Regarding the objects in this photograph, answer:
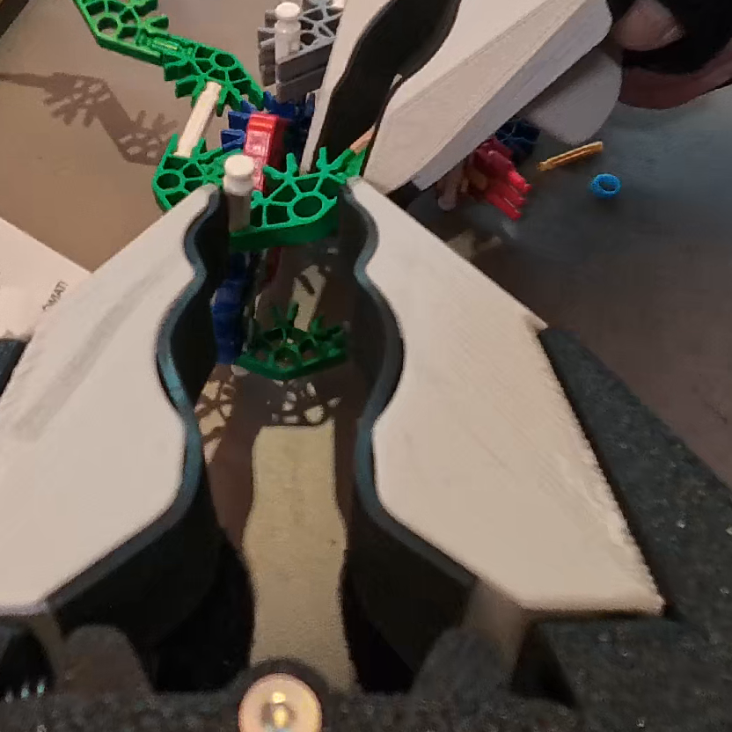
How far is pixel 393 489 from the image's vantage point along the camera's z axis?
76 mm

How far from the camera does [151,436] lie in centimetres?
7.9

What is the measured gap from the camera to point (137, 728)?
0.175ft

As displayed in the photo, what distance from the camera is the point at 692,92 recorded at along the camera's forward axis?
20.9 centimetres

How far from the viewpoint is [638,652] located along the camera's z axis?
2.60 inches

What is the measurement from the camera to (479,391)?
8.8cm

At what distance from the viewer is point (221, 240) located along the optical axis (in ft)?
0.40

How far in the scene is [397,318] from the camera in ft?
0.32

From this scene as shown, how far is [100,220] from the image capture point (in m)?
0.23
